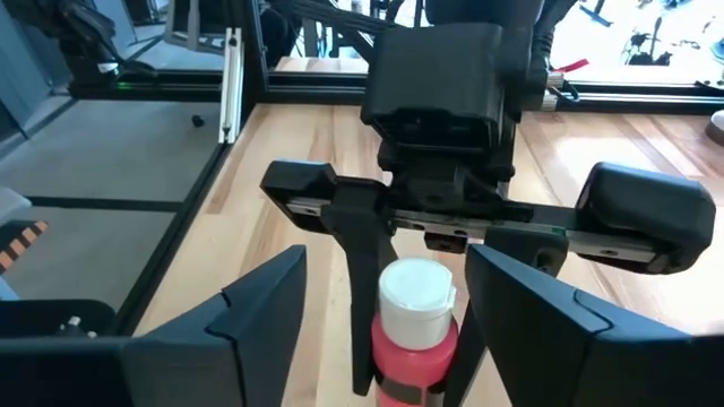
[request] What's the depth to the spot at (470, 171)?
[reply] The spot at (470, 171) lies at roughly 157 millimetres from the camera.
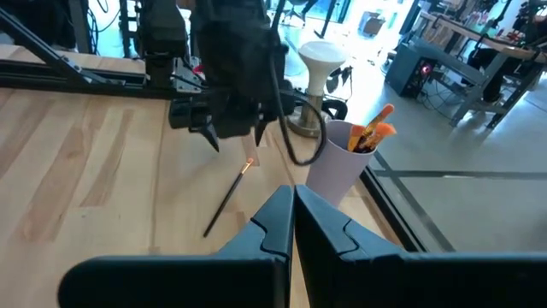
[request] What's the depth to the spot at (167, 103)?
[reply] The spot at (167, 103) lies at roughly 574 millimetres from the camera.
